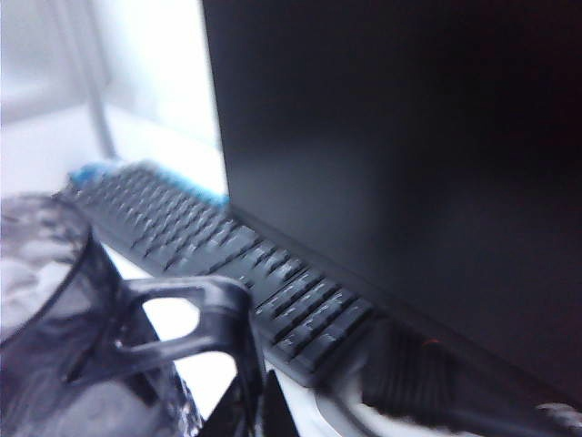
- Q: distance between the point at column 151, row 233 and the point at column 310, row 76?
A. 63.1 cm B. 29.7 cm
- B
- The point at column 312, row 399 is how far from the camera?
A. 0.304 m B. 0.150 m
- A
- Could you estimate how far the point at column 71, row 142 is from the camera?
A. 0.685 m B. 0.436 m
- A
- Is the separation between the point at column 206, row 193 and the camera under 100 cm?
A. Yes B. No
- A
